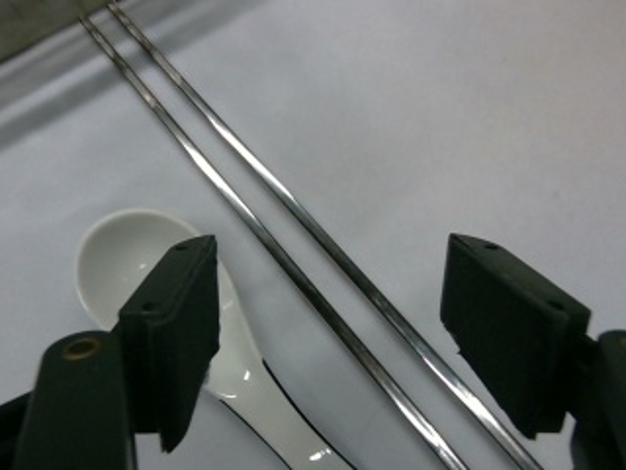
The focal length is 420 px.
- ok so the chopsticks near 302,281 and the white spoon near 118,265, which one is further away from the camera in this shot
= chopsticks
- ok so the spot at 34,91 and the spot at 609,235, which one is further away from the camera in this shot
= spot at 609,235
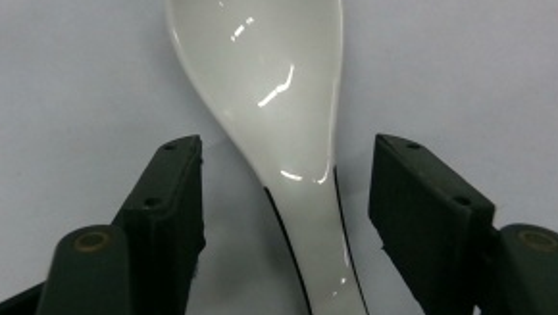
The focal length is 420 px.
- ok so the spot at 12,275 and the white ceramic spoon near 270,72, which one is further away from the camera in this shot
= spot at 12,275
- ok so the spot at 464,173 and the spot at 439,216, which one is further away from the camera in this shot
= spot at 464,173
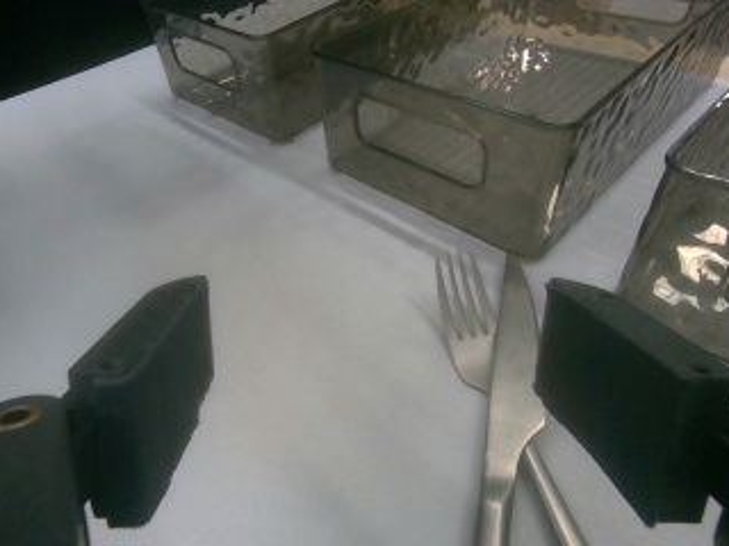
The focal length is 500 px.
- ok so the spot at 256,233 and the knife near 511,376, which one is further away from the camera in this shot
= spot at 256,233
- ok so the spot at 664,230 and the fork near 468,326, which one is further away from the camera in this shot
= fork near 468,326
